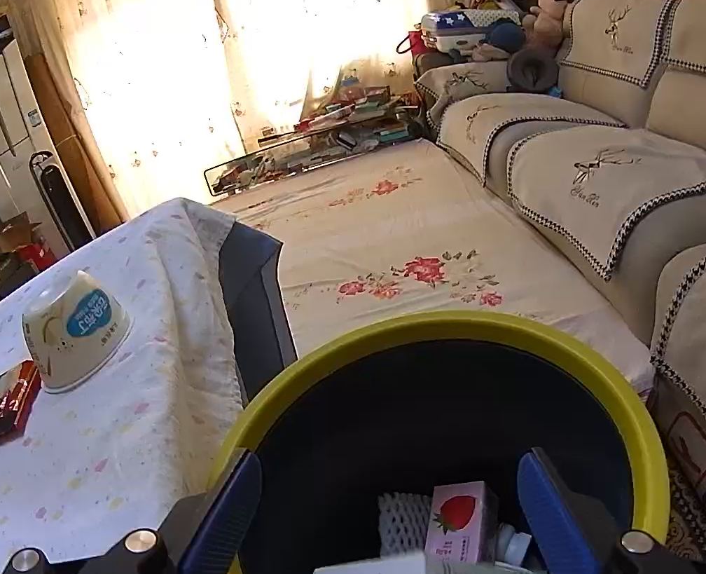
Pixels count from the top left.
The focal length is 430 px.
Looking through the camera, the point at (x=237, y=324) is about 49.7 cm away.
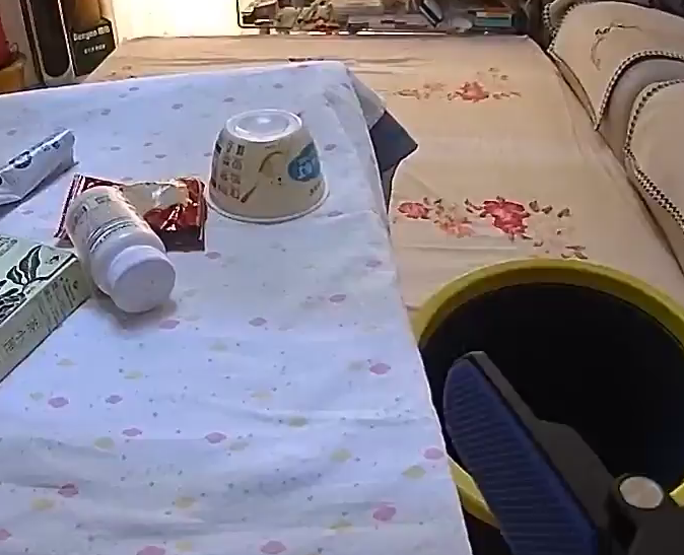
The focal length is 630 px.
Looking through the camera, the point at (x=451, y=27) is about 238.4 cm away.
